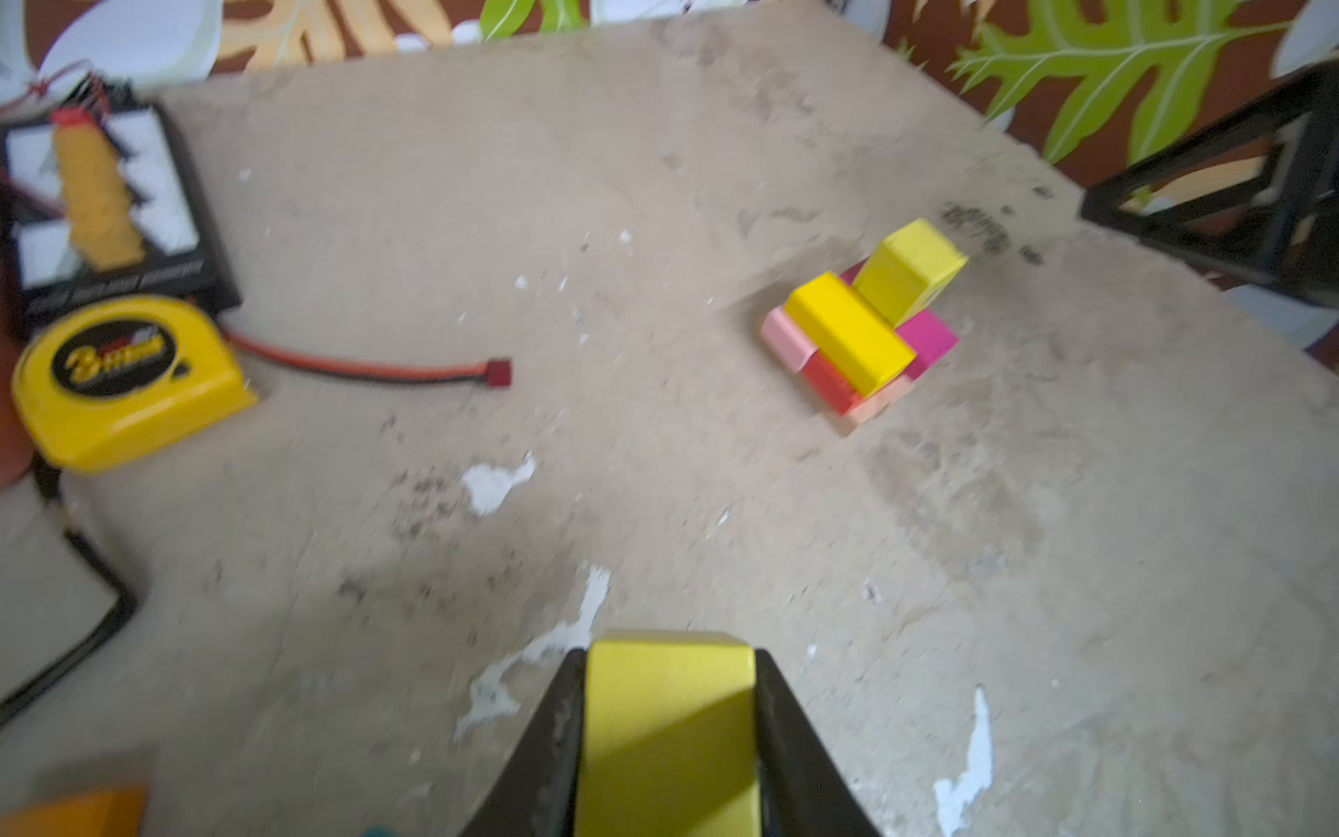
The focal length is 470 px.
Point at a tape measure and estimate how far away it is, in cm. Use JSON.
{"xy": [127, 376], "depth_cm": 17.1}
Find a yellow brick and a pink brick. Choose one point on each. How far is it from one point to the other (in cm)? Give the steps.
Yellow brick: pixel (858, 341), depth ≈ 21.7 cm
Pink brick: pixel (788, 341), depth ≈ 23.5 cm
Difference in the image plane ≈ 2.8 cm
Depth difference = 23.5 - 21.7 = 1.8 cm
Total distance = sqrt(difference in the image plane^2 + depth difference^2) = sqrt(2.8^2 + 1.8^2) = 3.3 cm
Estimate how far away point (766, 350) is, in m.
0.264
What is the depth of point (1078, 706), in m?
0.198
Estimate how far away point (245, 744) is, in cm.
14.7
